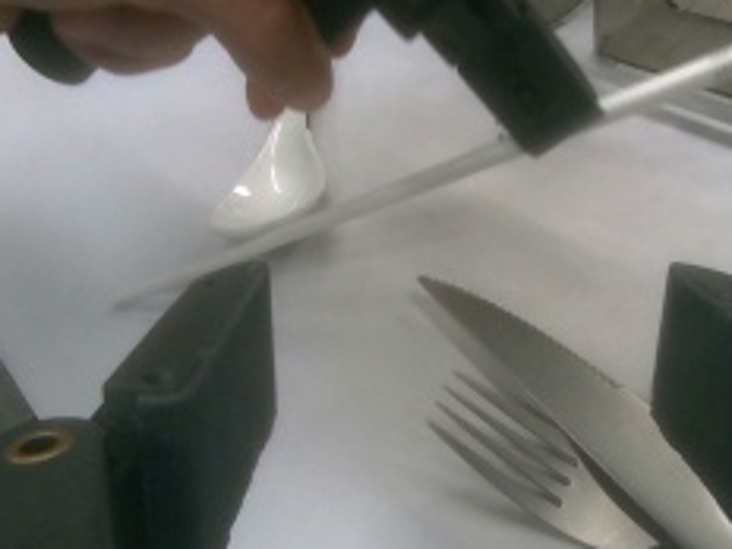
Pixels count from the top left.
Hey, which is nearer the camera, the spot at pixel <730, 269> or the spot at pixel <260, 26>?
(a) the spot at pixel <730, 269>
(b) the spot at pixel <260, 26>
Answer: b
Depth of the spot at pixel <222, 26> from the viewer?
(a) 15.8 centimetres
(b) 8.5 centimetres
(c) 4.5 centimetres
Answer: a
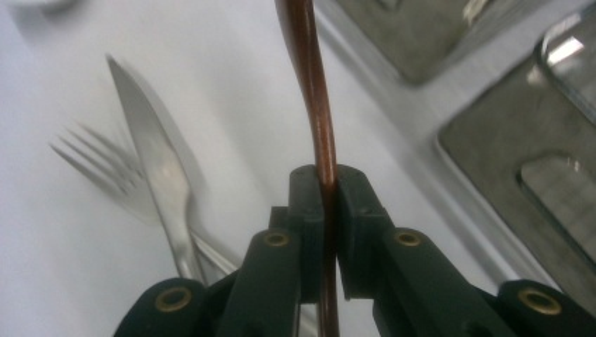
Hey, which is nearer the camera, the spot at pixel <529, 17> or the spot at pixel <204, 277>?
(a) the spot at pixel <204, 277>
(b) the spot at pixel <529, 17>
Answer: a
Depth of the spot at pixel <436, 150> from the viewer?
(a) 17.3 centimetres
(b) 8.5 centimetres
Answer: a
